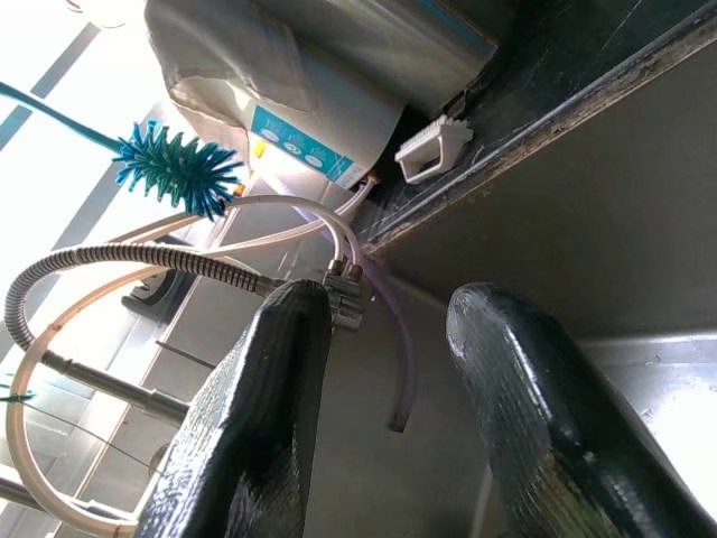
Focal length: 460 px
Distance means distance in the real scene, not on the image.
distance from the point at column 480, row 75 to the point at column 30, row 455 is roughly 45.9 centimeters
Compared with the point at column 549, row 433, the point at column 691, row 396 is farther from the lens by 27.6 centimeters.
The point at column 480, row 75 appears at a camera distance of 33.4 centimeters.
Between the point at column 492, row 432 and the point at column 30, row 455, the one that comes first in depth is the point at column 492, row 432.
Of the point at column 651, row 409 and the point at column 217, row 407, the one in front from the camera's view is the point at column 217, row 407.
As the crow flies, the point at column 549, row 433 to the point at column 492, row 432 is 2.3 centimeters.
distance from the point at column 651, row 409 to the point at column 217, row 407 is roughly 40.0 centimeters
